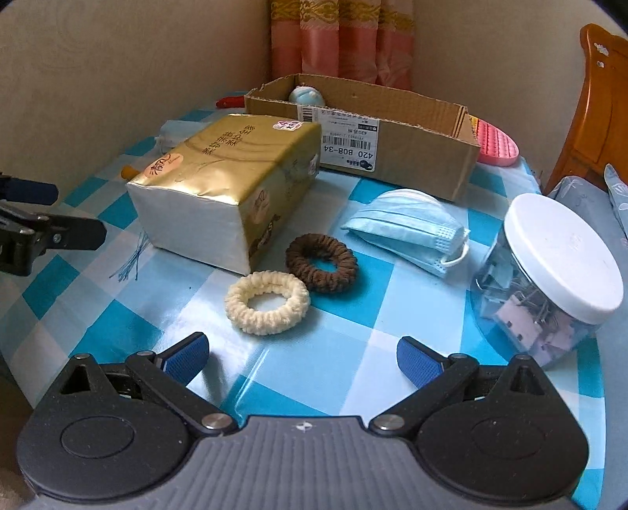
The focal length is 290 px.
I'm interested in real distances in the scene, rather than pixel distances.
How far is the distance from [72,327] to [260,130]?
206mm

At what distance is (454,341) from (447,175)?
15.5 cm

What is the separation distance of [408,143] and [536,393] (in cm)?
22.3

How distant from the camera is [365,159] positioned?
25.6 cm

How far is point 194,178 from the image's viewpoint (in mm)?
163

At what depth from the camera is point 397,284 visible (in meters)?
0.189

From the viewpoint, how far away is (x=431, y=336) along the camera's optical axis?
163mm

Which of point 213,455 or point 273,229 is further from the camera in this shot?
point 273,229

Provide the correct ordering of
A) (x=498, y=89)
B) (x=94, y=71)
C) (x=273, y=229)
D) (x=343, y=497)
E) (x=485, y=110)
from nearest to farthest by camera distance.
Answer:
(x=343, y=497)
(x=273, y=229)
(x=94, y=71)
(x=498, y=89)
(x=485, y=110)

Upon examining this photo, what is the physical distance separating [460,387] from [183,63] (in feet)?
1.772

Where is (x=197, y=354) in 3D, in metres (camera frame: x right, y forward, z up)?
(-0.048, 0.120, -0.038)

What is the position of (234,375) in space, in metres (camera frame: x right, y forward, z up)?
(-0.038, 0.146, -0.057)

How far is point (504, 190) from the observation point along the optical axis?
11.33 inches

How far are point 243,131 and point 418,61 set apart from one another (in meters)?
1.007

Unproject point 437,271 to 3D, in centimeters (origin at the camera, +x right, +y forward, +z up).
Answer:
(9.0, 18.5, -0.1)

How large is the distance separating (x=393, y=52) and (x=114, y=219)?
2.967ft

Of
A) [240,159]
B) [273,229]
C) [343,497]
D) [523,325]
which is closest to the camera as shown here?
[343,497]

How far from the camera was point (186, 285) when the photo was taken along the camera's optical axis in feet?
0.610

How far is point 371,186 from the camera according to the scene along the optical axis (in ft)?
0.870

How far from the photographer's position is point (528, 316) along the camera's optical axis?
0.453ft

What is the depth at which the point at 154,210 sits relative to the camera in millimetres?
175

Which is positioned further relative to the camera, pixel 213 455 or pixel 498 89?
pixel 498 89
